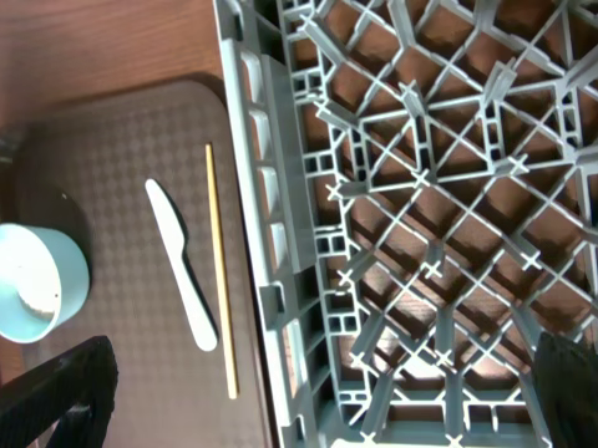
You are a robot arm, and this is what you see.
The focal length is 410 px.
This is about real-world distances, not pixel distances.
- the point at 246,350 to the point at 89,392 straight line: 30.9 centimetres
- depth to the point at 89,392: 8.4 centimetres
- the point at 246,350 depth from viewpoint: 38.2 centimetres
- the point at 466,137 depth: 28.9 centimetres
